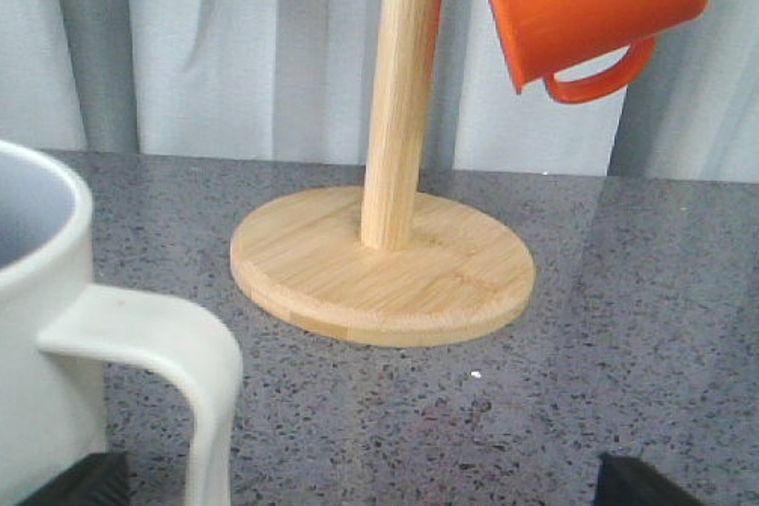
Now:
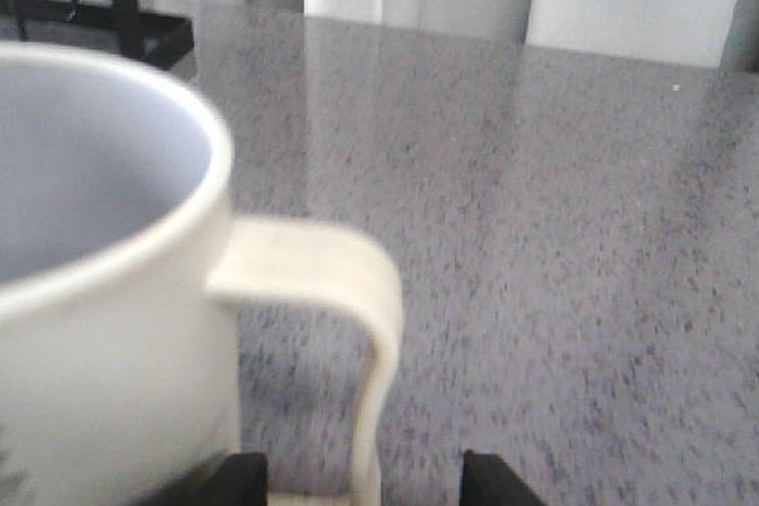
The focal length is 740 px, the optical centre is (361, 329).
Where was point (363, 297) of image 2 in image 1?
moved
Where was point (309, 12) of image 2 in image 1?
out of view
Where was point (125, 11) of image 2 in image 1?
out of view
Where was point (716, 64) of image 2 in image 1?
[83, 144]
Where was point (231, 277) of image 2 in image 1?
moved
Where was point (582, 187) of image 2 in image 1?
out of view
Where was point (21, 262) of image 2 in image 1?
out of view
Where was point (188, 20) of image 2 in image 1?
out of view
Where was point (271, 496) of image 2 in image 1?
on the gripper
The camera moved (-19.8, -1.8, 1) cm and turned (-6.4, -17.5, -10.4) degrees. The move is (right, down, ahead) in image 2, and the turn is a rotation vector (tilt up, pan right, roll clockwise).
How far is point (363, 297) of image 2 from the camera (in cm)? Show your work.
In image 1: it moved, so can't triangulate
Depth by eye ≈ 10.6 cm
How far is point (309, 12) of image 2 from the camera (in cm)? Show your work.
In image 1: out of view, so can't triangulate
Depth by eye ≈ 46.1 cm
